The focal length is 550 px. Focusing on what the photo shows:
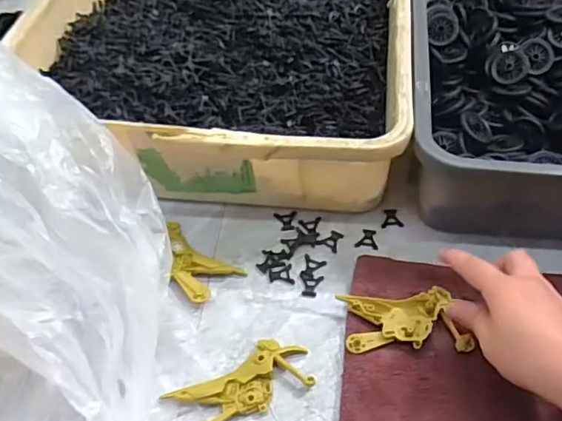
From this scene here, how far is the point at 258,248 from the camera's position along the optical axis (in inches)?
19.36

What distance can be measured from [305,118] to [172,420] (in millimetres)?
302

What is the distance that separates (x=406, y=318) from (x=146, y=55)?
0.34 m

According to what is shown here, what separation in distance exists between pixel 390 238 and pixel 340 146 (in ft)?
0.35

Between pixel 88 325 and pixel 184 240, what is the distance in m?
0.13

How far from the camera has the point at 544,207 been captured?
44.5cm

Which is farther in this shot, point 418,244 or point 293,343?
point 418,244

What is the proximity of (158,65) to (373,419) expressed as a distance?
14.74 inches

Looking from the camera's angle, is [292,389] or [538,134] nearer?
[292,389]

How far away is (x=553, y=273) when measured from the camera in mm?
453

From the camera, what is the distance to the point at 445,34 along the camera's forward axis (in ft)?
1.98

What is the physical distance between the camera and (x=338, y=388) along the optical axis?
1.318 ft

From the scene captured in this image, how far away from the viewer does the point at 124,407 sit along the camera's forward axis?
38.3 centimetres

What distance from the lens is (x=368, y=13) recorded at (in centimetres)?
63.6

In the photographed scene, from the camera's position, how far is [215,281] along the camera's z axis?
47.1 centimetres

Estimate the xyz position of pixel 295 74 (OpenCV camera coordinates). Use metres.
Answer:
(0.018, -0.136, 0.578)

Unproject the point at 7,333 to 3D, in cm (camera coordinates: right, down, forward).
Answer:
(-16.3, 7.6, 35.7)

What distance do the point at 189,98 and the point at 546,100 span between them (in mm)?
350

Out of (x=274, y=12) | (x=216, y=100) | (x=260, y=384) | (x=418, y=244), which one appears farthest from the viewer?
(x=274, y=12)

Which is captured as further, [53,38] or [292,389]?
[53,38]

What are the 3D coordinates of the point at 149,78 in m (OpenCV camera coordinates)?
(-0.114, -0.117, 0.535)

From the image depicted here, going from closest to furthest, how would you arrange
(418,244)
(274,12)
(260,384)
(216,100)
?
(260,384), (418,244), (216,100), (274,12)

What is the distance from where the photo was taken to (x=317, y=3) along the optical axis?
25.05 inches
